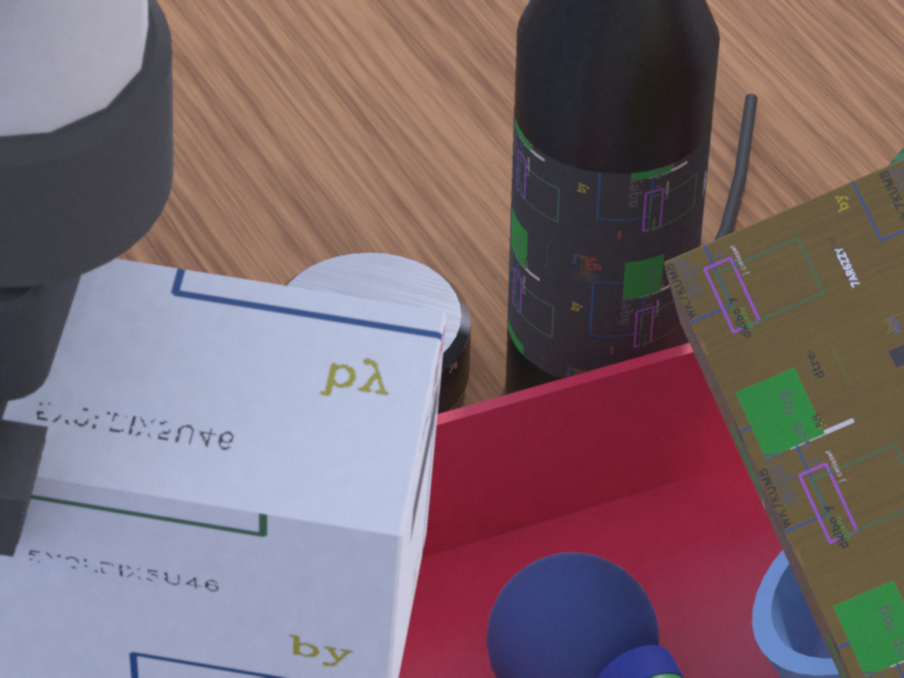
[request] The surface at 440,581 closer than 600 mm to the lens? Return JSON.
[reply] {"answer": false}
[request] From where the camera stands, is the surface at 316,44 or the surface at 681,178 closer? Return JSON.
[reply] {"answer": "surface at 681,178"}
[request] Pick the farther one: the surface at 480,600 or the surface at 728,90. Return JSON.
[reply] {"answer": "surface at 728,90"}
[request] Please compute the straight-line distance between the surface at 316,44 and the surface at 440,581. Measure in millimeters. Return JSON.
[reply] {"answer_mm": 353}
